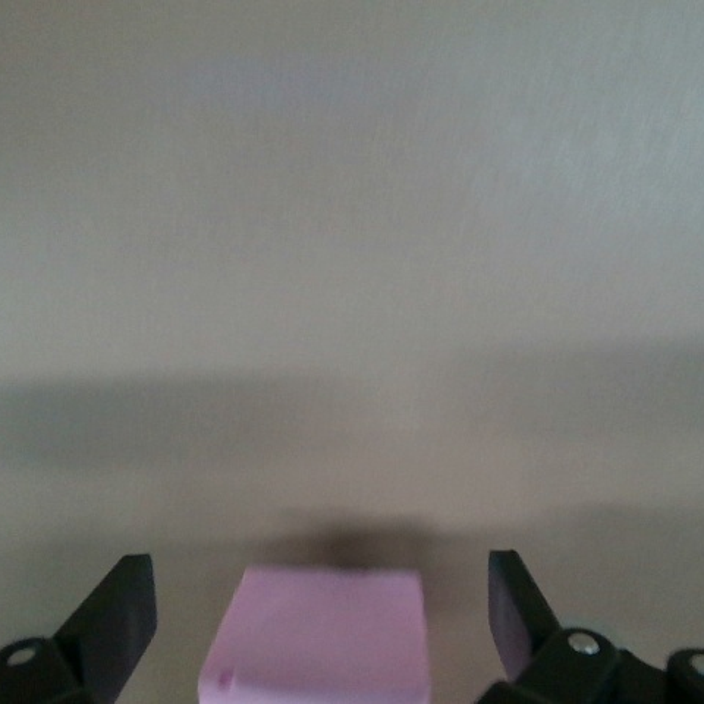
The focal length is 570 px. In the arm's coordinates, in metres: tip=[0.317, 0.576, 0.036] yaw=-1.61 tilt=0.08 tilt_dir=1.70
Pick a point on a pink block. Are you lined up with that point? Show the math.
Pink block: pixel (320, 631)
Going straight down, the gripper lands at: (339, 503)
Gap right in the picture ~ -0.001 m
Gap up in the picture ~ -0.022 m
Picture right, in the arm's axes = (cos(yaw), sin(yaw)) = (cos(-1.61), sin(-1.61)) = (-0.039, -0.999)
Picture up, in the arm's axes = (-sin(yaw), cos(yaw)) = (0.999, -0.039)
Move = gap right * picture right + gap up * picture up = -0.001 * (-0.039, -0.999) + (-0.022) * (0.999, -0.039) = (-0.022, 0.002) m
Target = tip + move = (0.317, 0.576) + (-0.022, 0.002) = (0.295, 0.578) m
Distance to move = sqrt((-0.022)**2 + 0.002**2) = 0.022 m
Lined up (within 0.02 m)? 0.022 >= 0.02, so no
